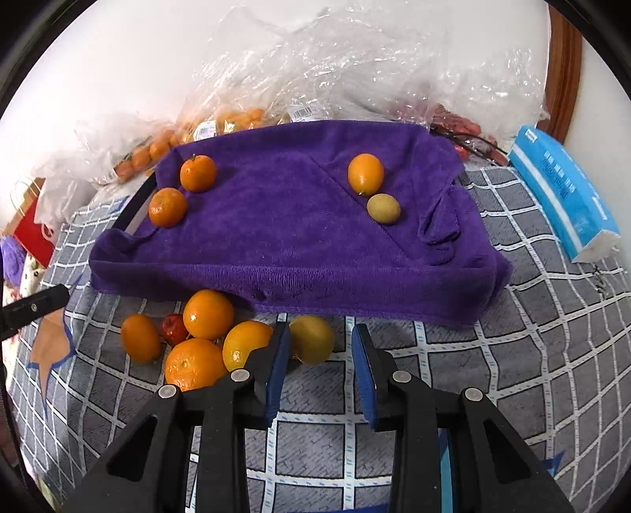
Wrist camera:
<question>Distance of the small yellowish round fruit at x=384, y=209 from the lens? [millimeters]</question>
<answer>168 millimeters</answer>
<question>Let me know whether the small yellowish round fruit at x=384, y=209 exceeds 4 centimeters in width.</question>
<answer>no</answer>
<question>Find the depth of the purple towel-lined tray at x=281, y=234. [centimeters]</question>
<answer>18.5 centimeters</answer>
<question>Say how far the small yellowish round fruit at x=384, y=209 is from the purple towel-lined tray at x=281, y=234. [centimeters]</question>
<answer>8.0 centimeters</answer>
